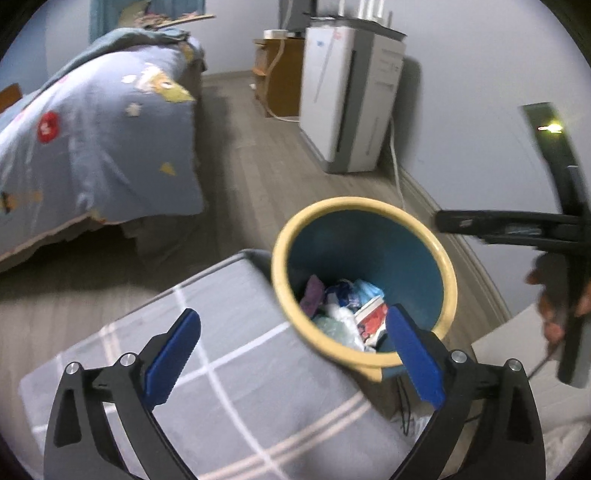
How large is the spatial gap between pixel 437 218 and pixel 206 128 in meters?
1.29

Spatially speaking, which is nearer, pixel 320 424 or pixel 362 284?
pixel 320 424

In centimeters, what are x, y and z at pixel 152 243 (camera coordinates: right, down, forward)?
(-37.0, 0.6, 52.3)

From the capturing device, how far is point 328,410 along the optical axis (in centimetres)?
19.3

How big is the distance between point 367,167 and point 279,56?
2.541ft

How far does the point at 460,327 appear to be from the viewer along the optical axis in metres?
0.48

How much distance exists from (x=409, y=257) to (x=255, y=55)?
159.2 cm

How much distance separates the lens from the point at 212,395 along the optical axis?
198 millimetres

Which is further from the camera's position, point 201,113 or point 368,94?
point 201,113

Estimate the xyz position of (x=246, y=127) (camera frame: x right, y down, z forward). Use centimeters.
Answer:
(-26.0, -60.6, 112.9)

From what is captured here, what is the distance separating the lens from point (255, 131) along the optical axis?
3.576 ft

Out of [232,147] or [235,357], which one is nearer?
[235,357]

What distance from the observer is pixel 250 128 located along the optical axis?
111.9 centimetres

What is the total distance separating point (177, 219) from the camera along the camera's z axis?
55.6 centimetres

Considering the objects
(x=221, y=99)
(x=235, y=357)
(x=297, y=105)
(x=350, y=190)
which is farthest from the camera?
(x=221, y=99)

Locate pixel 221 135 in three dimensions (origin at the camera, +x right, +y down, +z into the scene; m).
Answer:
(-0.370, -0.527, 1.049)

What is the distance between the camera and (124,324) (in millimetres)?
230

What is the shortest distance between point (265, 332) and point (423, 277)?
26.2 centimetres

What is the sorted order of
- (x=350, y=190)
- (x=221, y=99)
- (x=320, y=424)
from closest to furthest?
(x=320, y=424) < (x=350, y=190) < (x=221, y=99)

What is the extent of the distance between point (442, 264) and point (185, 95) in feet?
1.68

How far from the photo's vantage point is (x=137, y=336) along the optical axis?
0.23 meters

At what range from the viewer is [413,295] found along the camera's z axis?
14.31 inches

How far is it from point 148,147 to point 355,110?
636mm
